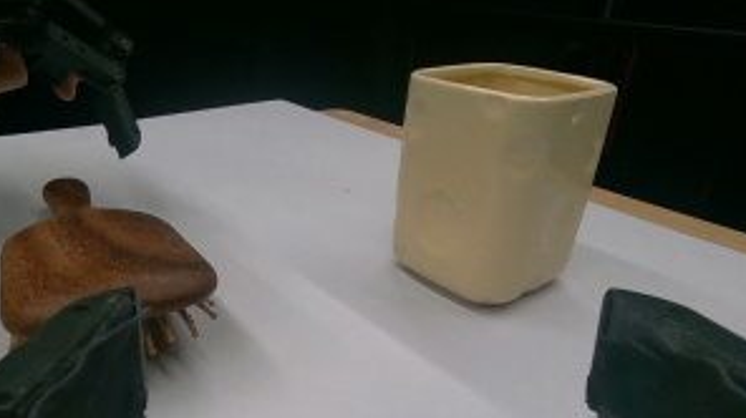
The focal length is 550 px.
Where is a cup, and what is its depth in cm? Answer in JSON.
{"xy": [507, 122], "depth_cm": 23.7}
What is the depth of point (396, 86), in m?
1.534
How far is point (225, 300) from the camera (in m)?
0.291
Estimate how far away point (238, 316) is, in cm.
27.9
